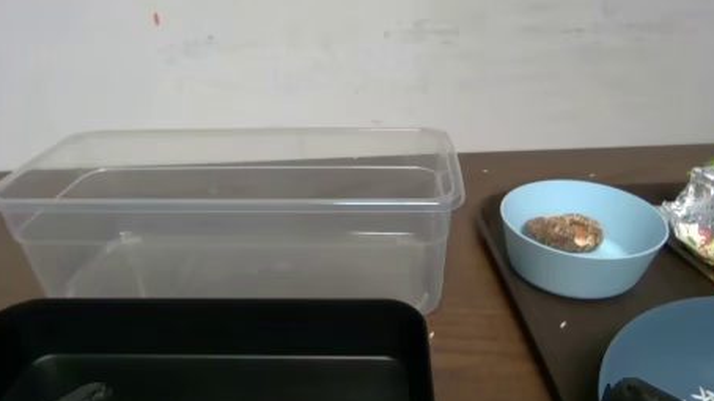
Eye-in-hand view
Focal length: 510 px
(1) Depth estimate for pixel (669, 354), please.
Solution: Around 284mm.
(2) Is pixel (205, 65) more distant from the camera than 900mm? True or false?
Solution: false
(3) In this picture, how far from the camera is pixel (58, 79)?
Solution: Estimated at 586mm.
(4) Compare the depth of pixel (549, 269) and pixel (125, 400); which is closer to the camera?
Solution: Pixel (125, 400) is nearer the lens.
